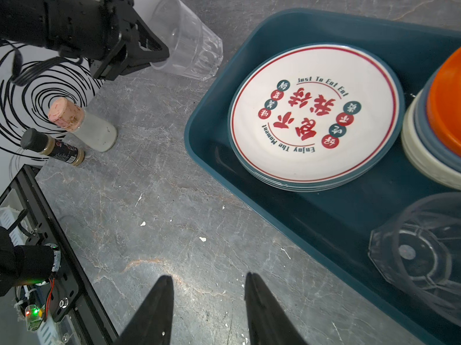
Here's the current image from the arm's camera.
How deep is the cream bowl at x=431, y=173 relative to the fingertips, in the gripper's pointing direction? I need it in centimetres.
10.0 centimetres
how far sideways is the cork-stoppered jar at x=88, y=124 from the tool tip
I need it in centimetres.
23.1 centimetres left
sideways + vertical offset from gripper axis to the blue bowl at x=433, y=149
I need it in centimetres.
19.8 centimetres right, 2.7 centimetres up
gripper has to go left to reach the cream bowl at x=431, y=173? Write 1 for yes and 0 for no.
0
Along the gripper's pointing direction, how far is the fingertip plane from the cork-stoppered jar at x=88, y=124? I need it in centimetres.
32.7 centimetres
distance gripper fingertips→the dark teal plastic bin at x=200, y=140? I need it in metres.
0.228 metres
